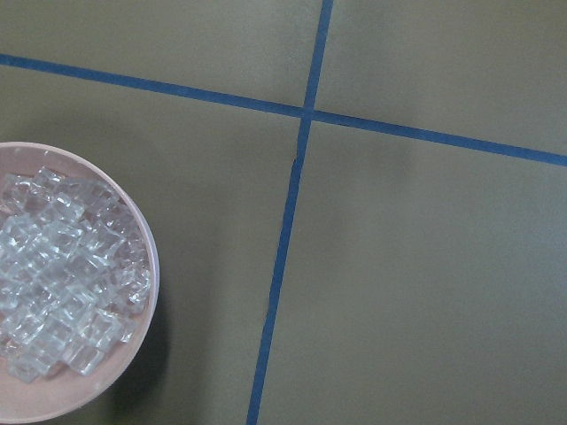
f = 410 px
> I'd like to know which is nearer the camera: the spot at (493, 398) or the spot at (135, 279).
the spot at (135, 279)
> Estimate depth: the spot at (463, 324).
39.5 cm
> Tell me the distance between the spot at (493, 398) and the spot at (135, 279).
35.2 cm
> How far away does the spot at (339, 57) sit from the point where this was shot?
39.7 cm
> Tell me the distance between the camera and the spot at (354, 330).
39.3 cm
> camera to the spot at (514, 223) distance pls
39.8 cm
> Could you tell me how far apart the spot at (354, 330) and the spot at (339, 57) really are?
26.4 cm
